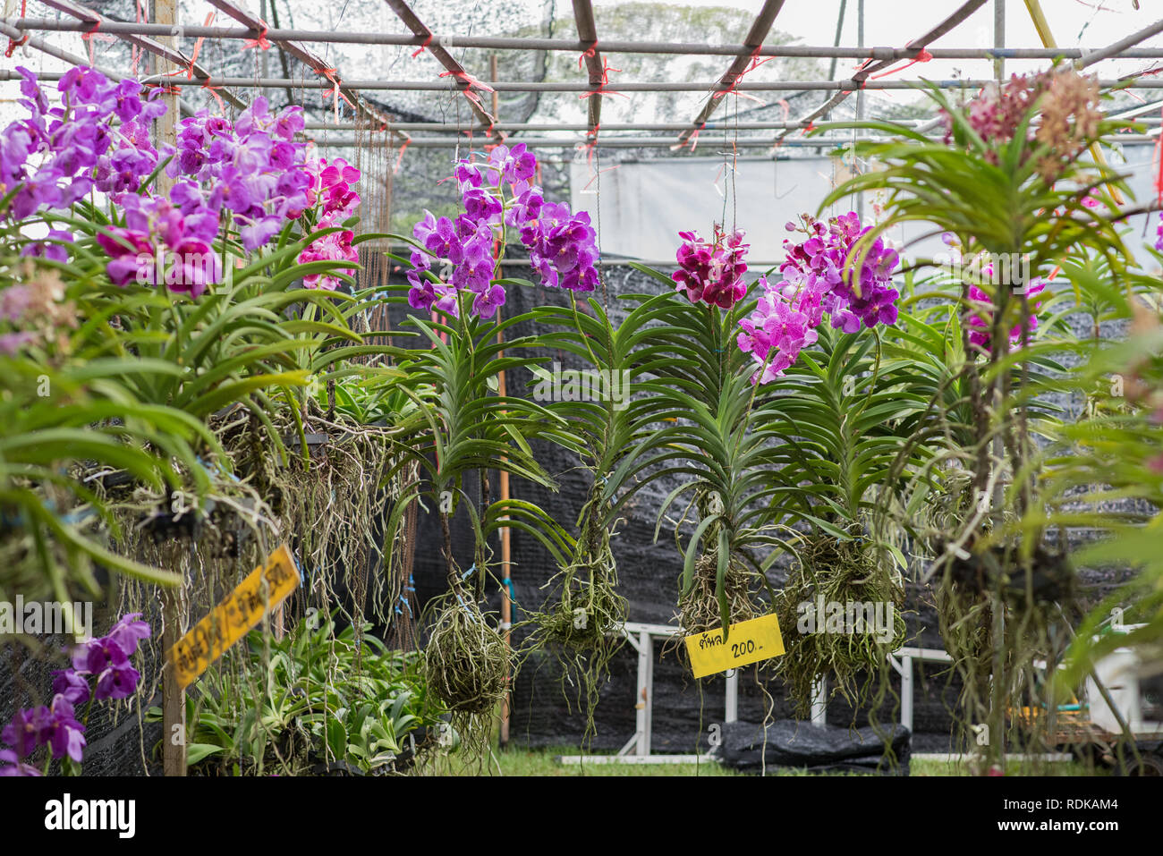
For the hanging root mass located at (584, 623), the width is 0.15 m.
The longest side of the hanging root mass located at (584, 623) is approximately 0.34 m.
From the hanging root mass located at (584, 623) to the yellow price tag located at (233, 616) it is 0.59 m.
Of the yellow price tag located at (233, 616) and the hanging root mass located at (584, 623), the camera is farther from the hanging root mass.
